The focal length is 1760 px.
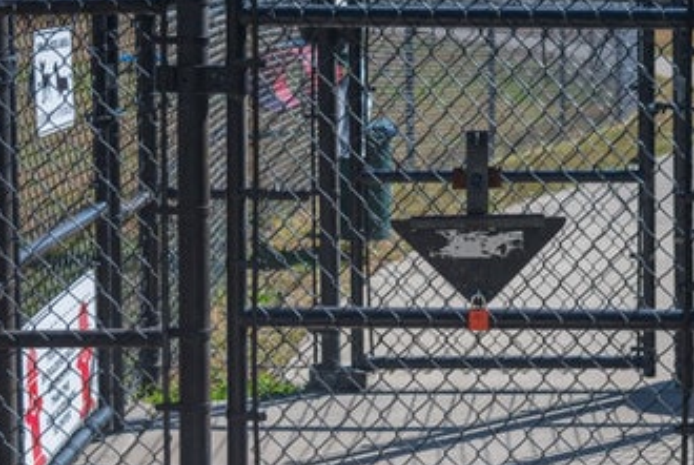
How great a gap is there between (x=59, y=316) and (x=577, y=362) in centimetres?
182

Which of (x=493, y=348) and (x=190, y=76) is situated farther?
(x=493, y=348)

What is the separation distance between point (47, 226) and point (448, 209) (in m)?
4.96

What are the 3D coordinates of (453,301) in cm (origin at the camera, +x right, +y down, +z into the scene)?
(56, 36, 928)

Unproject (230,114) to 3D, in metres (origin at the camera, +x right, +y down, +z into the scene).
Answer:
(-0.30, -0.31, 4.71)

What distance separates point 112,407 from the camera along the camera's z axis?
700 centimetres

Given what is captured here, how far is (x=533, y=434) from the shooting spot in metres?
7.07

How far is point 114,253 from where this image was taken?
6.75 m

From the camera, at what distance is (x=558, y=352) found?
806cm

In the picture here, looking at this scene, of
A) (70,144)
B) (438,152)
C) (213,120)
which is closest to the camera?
(70,144)

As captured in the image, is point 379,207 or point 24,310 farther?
point 379,207

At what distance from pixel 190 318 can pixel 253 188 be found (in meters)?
0.39

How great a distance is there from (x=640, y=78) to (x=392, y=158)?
3658mm

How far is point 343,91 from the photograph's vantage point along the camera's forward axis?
6914 mm

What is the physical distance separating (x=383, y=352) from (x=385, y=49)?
4.18m

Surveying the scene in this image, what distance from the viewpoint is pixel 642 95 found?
684 cm

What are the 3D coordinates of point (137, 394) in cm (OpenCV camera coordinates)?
(-88, 69, 760)

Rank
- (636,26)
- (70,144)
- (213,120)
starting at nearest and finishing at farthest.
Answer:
(636,26), (70,144), (213,120)

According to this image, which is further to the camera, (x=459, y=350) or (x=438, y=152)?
(x=438, y=152)

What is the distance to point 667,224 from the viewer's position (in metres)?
9.24

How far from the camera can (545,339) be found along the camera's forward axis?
7.64 metres

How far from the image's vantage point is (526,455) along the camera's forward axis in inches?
266

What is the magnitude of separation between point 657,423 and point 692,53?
9.20 feet
